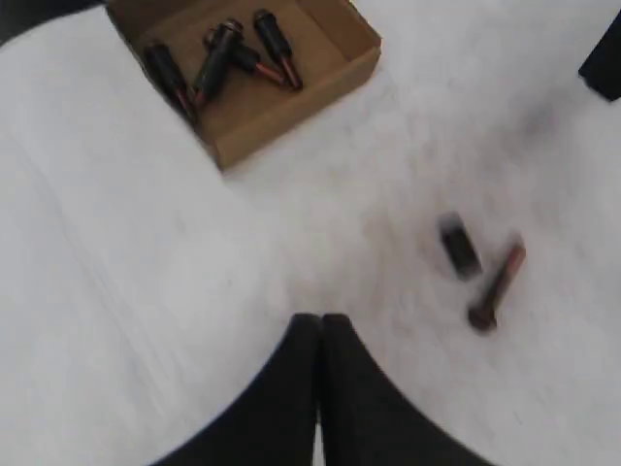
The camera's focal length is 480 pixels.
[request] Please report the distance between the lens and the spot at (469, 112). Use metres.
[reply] 0.484 metres.
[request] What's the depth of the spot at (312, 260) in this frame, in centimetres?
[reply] 39.4 centimetres.
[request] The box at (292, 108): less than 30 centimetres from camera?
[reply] No.
